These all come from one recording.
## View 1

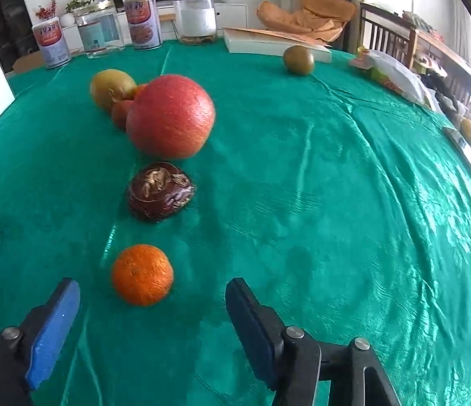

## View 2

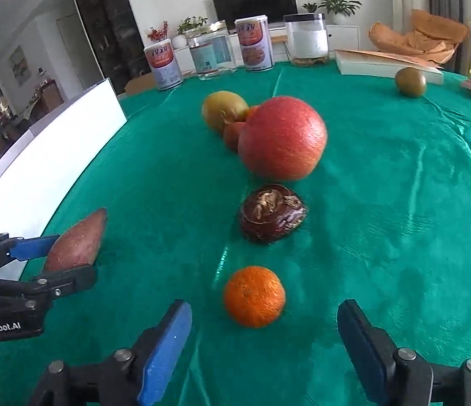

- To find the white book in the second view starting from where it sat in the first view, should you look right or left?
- Right.
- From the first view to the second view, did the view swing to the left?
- Yes.
